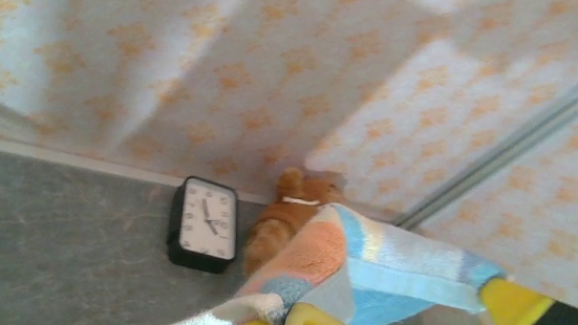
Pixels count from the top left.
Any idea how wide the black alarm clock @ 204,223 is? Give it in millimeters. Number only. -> 109
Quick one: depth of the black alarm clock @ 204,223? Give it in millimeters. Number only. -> 653
